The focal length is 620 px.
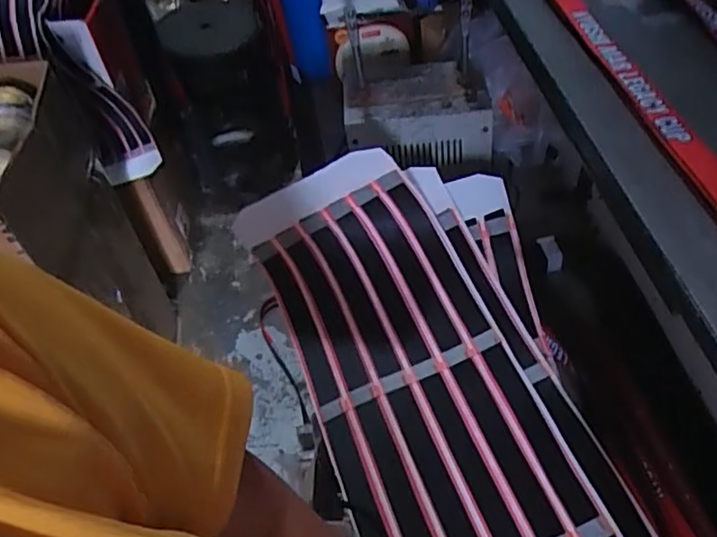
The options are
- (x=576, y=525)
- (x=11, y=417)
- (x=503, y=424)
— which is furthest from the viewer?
(x=503, y=424)

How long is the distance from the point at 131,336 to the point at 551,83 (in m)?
0.340

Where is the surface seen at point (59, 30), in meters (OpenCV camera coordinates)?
(-0.677, -0.544, 1.535)

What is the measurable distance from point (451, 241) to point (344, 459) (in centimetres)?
26.7

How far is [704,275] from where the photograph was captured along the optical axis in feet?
1.041

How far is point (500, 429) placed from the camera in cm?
57.8

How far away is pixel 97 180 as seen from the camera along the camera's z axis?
4.898 feet

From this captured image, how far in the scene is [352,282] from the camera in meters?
0.721

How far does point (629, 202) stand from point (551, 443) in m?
0.280

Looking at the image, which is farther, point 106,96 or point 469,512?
point 106,96

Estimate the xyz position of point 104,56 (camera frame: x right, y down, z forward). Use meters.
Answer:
(-0.623, -0.524, 1.646)

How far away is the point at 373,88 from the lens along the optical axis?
773 mm

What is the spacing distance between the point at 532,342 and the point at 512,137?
31.0 cm

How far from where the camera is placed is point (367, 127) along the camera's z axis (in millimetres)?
755

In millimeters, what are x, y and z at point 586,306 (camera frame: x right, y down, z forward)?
(257, 43, 666)

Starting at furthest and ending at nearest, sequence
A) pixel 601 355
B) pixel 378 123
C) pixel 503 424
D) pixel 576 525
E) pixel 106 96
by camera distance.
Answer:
pixel 106 96, pixel 378 123, pixel 601 355, pixel 503 424, pixel 576 525

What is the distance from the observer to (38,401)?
214 mm

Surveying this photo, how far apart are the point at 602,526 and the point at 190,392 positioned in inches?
14.67

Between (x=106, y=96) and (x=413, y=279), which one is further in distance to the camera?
(x=106, y=96)

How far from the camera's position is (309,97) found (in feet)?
3.666

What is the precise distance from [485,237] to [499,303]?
0.311 feet

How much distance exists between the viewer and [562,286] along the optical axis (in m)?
0.688

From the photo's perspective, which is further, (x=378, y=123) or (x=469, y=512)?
(x=378, y=123)
